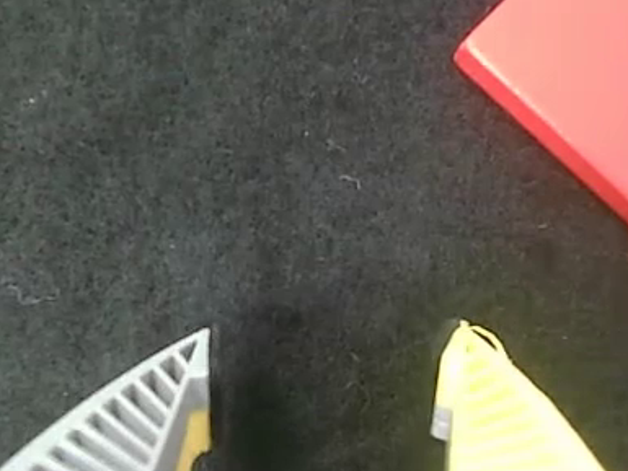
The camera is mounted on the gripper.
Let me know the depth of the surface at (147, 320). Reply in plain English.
Somewhere near 13.4 cm.
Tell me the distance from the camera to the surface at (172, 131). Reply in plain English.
13.7 cm or so.
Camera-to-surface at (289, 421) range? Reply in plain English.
The camera is 13.3 cm from the surface at (289, 421).
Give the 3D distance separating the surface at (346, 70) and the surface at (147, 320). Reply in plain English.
They're about 5.9 cm apart.
